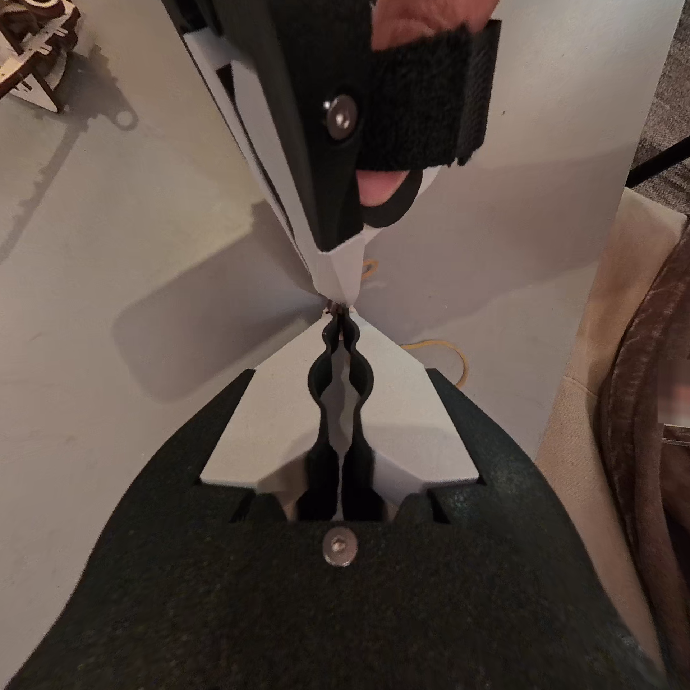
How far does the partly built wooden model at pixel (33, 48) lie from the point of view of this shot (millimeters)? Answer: About 123 mm.
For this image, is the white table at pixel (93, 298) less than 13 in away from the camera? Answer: Yes.
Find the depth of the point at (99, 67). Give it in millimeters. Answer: The camera is 149 mm from the point at (99, 67).
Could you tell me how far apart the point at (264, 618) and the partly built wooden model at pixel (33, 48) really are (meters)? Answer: approx 0.220 m
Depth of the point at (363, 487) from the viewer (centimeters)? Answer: About 15.5 cm from the camera.
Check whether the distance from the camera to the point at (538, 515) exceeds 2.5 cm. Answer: Yes.
